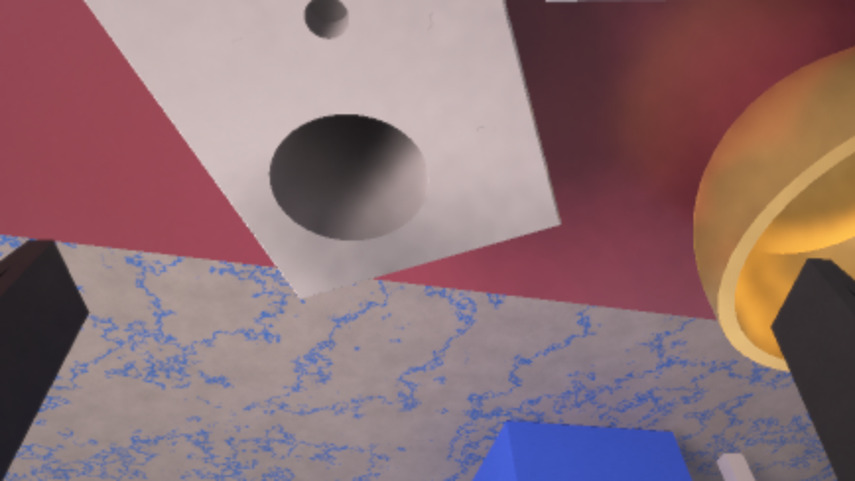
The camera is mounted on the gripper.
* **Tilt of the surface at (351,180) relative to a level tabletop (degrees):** 90°
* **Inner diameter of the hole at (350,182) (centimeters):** 3.0 cm
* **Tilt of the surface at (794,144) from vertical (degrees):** 3°
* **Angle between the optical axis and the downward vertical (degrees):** 43°
